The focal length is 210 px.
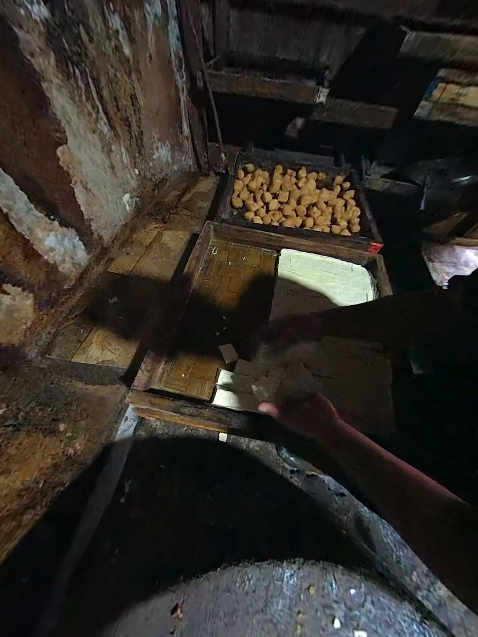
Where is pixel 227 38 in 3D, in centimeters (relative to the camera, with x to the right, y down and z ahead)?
(-6.3, -149.1, 110.3)

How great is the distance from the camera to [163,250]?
2.589 feet

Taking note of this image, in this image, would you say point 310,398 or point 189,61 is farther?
point 189,61

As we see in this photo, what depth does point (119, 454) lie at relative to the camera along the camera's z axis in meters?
1.051

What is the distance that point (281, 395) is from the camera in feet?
1.261

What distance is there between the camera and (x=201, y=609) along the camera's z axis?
326mm

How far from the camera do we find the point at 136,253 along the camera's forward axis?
30.76 inches

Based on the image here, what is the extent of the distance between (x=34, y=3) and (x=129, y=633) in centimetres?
112.8

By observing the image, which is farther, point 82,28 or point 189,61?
point 189,61

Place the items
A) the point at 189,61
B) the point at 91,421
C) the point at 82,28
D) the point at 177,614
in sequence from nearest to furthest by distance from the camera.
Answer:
the point at 177,614 < the point at 82,28 < the point at 91,421 < the point at 189,61

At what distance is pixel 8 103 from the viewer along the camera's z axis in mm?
410

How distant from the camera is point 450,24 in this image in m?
0.656

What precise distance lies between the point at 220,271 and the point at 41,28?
0.622 m

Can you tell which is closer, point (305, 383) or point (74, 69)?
point (305, 383)

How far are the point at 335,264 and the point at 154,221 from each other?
747mm

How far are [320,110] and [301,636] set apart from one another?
62.86 inches

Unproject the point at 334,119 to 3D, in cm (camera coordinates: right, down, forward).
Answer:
(47.1, -98.3, 102.5)

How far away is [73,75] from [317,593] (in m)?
1.200

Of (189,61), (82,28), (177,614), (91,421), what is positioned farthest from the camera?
(189,61)

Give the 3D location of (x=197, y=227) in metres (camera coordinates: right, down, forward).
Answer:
(-0.178, -0.388, 0.881)

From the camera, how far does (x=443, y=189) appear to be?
3.711ft

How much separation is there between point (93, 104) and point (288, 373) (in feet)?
2.889

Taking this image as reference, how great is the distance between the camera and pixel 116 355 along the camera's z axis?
56.7 centimetres
